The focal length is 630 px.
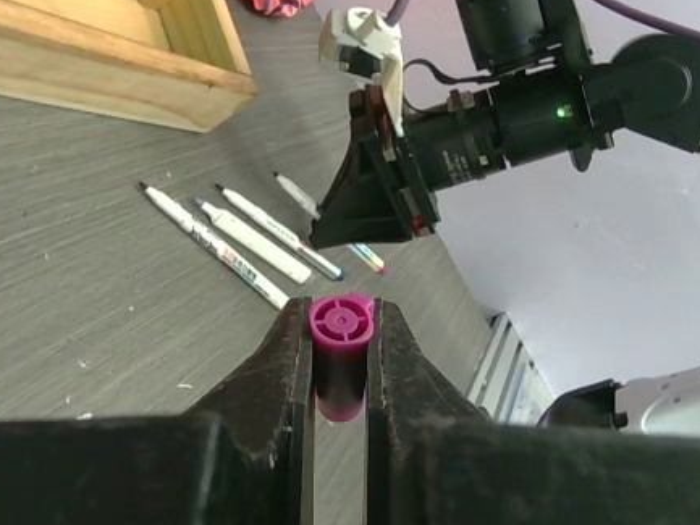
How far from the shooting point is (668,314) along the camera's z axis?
2.409 feet

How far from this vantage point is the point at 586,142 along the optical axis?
398 millimetres

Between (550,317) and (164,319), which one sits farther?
(550,317)

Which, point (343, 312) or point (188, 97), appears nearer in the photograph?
point (343, 312)

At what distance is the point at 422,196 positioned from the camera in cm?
42.0

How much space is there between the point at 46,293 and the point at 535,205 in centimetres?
58.5

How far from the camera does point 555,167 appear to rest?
725 mm

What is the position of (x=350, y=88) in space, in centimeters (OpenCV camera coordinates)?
(0.0, -19.4, 69.7)

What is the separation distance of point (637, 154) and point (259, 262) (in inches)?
18.37

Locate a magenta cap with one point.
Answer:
(341, 325)

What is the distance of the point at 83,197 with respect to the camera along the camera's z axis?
336 mm

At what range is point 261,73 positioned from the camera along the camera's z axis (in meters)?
0.546

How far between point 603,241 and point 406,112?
0.412 metres

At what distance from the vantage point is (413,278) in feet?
2.071

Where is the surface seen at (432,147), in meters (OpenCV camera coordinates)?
(0.053, -0.075, 0.410)

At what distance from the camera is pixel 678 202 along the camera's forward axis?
2.258 feet

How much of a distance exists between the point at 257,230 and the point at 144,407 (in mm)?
171

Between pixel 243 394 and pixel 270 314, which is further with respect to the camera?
pixel 270 314
